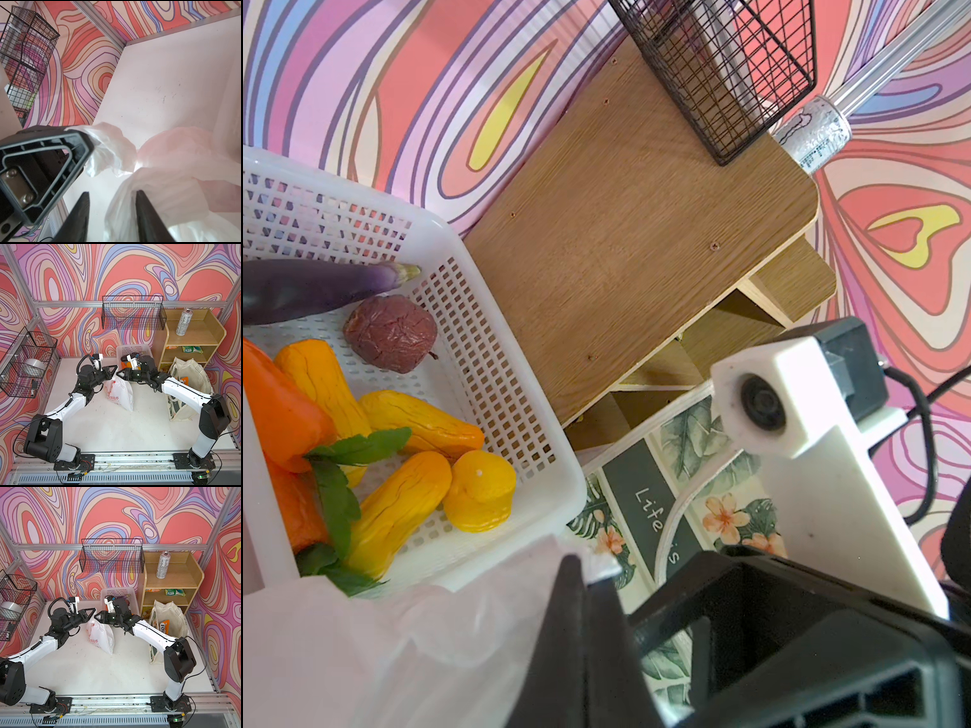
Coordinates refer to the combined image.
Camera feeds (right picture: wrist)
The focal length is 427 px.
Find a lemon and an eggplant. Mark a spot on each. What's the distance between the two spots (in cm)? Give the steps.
Lemon: at (479, 491), depth ≈ 36.8 cm
Eggplant: at (297, 289), depth ≈ 36.9 cm
Gap in the image plane ≈ 22.7 cm
Depth gap = 36.9 - 36.8 = 0.1 cm
Distance = √(gap in the image plane² + depth gap²) = √(22.7² + 0.1²) = 22.7 cm
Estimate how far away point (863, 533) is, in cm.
13.4
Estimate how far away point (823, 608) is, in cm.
12.7
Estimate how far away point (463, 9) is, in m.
0.36
